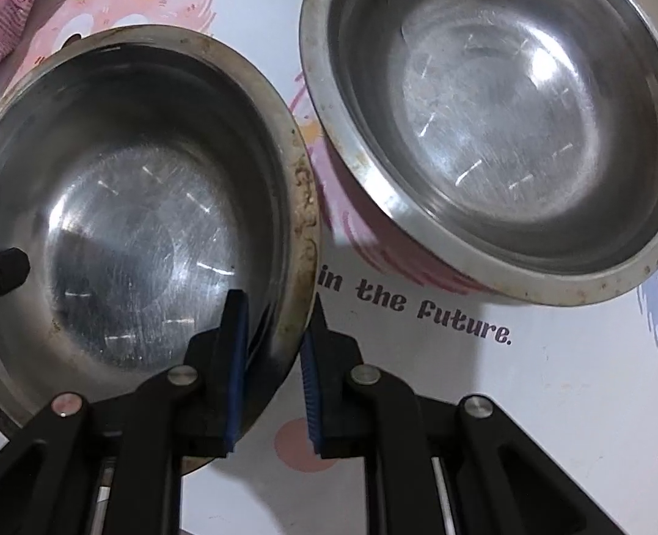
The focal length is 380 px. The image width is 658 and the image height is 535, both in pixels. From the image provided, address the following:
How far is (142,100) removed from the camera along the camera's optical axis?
0.440 feet

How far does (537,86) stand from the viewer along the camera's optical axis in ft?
0.509

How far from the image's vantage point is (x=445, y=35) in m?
0.159

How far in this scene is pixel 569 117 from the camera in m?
0.154

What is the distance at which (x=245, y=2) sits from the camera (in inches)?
6.54

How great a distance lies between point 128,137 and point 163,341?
0.096 m

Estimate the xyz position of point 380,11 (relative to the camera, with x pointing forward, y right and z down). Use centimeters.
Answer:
(13.7, 2.7, -11.0)

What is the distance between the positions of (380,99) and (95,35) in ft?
0.417

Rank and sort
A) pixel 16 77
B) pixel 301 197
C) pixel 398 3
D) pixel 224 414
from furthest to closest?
pixel 16 77 > pixel 398 3 > pixel 301 197 > pixel 224 414

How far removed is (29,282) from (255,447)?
0.449 ft

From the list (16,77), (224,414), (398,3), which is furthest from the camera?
(16,77)

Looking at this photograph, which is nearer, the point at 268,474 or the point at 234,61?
the point at 234,61

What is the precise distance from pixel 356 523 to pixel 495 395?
8.6cm

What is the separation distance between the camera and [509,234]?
143 millimetres

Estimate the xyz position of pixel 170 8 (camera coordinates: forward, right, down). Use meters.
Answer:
(0.169, -0.090, -0.153)

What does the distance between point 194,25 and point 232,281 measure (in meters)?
0.144

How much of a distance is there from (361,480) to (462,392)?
59mm

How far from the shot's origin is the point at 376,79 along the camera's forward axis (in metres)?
0.144

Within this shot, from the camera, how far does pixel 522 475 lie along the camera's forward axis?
0.059 metres

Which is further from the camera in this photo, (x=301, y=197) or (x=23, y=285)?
(x=23, y=285)

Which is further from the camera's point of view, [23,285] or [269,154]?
[23,285]

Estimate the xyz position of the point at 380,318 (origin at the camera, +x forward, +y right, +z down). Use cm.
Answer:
(15.5, 2.2, 2.2)

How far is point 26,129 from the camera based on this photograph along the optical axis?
0.126 meters
